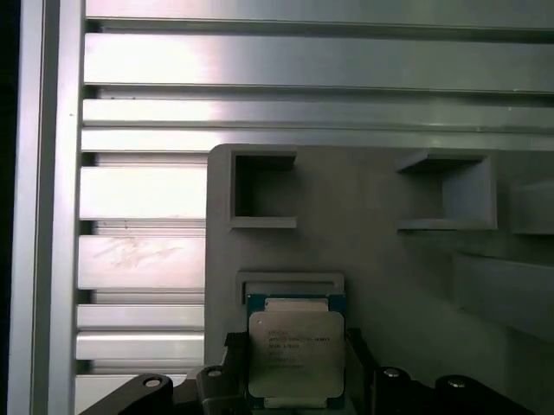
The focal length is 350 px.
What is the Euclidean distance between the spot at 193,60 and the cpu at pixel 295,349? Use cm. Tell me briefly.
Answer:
The straight-line distance between the spot at 193,60 and the cpu at pixel 295,349 is 17.0 centimetres.
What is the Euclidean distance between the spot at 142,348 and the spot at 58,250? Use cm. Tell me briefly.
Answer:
The straight-line distance between the spot at 142,348 and the spot at 58,250 is 7.5 centimetres.
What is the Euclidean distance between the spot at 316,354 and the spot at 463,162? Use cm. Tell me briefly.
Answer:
The straight-line distance between the spot at 316,354 and the spot at 463,162 is 11.4 centimetres.
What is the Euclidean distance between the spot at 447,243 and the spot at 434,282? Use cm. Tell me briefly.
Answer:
The straight-line distance between the spot at 447,243 and the spot at 434,282 is 2.4 centimetres.
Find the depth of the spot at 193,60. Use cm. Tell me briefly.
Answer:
The z-distance from the camera to the spot at 193,60 is 20.3 centimetres.
